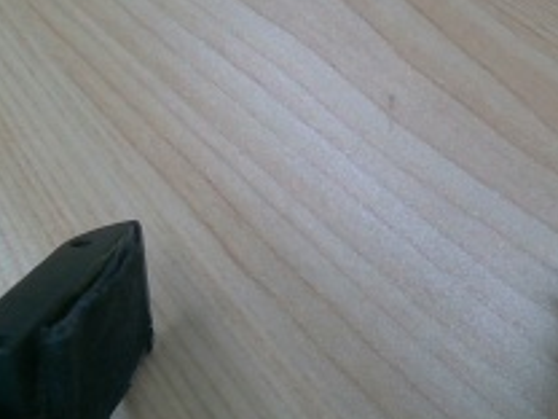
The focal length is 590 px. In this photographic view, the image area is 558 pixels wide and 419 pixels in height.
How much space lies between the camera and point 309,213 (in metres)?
0.11

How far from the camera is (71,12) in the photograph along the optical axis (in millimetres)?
144

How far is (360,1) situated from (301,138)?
0.140 ft

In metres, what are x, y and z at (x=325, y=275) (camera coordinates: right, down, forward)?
(0.009, 0.012, 0.108)

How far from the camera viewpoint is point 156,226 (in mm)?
115

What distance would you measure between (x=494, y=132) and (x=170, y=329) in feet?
0.25

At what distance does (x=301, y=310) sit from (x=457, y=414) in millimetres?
32

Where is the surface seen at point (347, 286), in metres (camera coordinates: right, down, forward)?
(0.013, 0.014, 0.106)

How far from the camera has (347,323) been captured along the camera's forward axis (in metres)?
0.10

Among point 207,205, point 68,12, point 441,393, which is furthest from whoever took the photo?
point 68,12

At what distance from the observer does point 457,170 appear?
0.382 ft

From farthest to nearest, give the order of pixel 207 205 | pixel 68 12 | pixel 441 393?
pixel 68 12, pixel 207 205, pixel 441 393

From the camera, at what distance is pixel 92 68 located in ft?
0.44

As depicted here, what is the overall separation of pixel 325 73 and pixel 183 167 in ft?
0.12

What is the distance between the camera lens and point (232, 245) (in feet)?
0.37

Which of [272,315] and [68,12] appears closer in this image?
[272,315]

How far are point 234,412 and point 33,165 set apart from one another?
6.5cm

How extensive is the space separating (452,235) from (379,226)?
0.01 meters

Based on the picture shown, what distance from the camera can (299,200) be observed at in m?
0.12

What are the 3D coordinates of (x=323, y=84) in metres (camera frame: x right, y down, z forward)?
(0.010, -0.028, 0.129)

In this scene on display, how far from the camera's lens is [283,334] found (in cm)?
10.3

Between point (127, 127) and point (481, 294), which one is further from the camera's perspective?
point (127, 127)

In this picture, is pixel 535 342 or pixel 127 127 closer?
pixel 535 342
